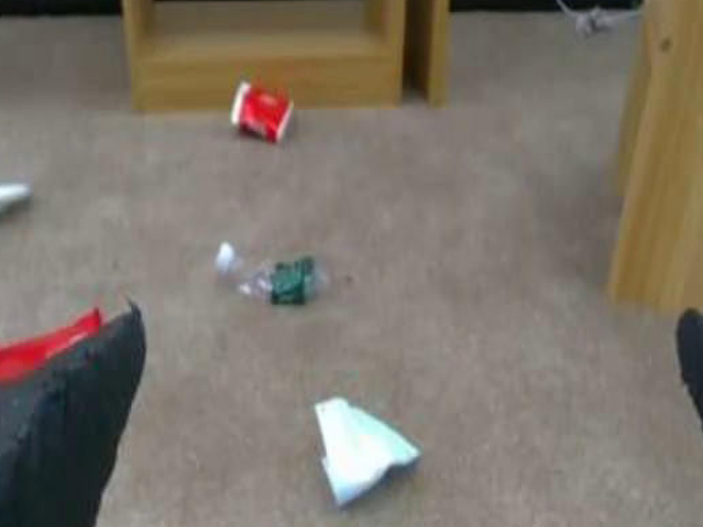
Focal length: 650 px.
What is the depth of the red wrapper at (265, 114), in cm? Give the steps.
Real span ≈ 11.3 cm
Edges: (235, 104), (289, 123)
Apparent span = √((289 - 235)² + (123 - 104)²) = 57 px
Distance = focal length × real span / apparent span = 650 × 11.3 / 57 = 128.9 cm
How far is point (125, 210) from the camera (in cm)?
111.6
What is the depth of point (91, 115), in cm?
139.3
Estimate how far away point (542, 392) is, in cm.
83.7
